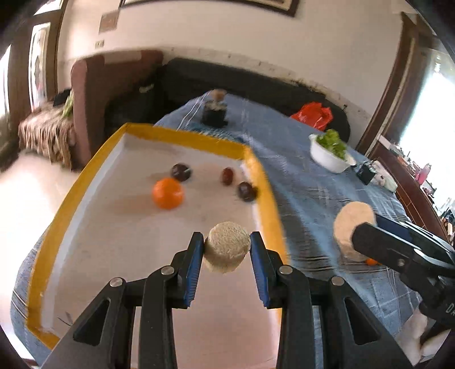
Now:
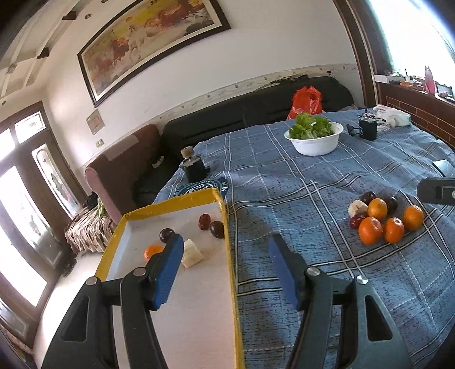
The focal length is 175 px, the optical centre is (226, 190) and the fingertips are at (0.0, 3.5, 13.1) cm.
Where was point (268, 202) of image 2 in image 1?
[289, 186]
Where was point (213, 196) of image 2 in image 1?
[241, 153]
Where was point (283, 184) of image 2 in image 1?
[300, 177]
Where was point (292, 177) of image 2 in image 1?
[306, 175]
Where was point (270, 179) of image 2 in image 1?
[289, 166]
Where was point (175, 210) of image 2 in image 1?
[186, 146]
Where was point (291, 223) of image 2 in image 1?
[307, 214]
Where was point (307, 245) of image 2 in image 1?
[321, 239]
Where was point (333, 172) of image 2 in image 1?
[338, 190]
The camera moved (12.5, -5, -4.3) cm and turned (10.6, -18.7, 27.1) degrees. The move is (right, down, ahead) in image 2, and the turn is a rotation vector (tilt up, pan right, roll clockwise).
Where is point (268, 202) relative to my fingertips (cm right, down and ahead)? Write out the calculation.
Match in image 1: (289, 186)
Lens distortion: small
Without the rotation = (289, 186) rotated by (-10.6, 18.7, -27.1) degrees = (359, 171)
Parallax in x = 359 − 268 = 91 px
Pixels from centre = 359 − 226 = 133 px
Depth = (focal length × move right − pixels from centre × move ahead) / parallax = (175 × 12.5 − 133 × (-4.3)) / 91 = (2187.5 − (-571.9)) / 91 = 2759.4 / 91 = 30.3 cm
Right of the camera = (x − centre x) × depth / focal length = (268 − 226) × 30.3 / 175 = 7.3 cm
Down from the camera = (y − centre y) × depth / focal length = (202 − 190) × 30.3 / 175 = 2.1 cm
From the fingertips = (right, down, depth) − fingertips = (7.3, 2.1, 30.3) − (0.0, 3.5, 13.1) = (7.3, -1.4, 17.2) cm
Between the fingers? no
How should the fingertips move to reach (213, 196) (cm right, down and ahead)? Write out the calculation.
Match in image 1: (241, 153)
Lens distortion: small
Without the rotation = (241, 153) rotated by (-10.6, 18.7, -27.1) degrees = (287, 167)
Parallax in x = 287 − 213 = 74 px
Pixels from centre = 287 − 226 = 61 px
Depth = (focal length × move right − pixels from centre × move ahead) / parallax = (175 × 12.5 − 61 × (-4.3)) / 74 = (2187.5 − (-262.3)) / 74 = 2449.8 / 74 = 33.1 cm
Right of the camera = (x − centre x) × depth / focal length = (213 − 226) × 33.1 / 175 = -2.5 cm
Down from the camera = (y − centre y) × depth / focal length = (196 − 190) × 33.1 / 175 = 1.1 cm
From the fingertips = (right, down, depth) − fingertips = (-2.5, 1.1, 33.1) − (0.0, 3.5, 13.1) = (-2.5, -2.4, 20.0) cm
Between the fingers? no
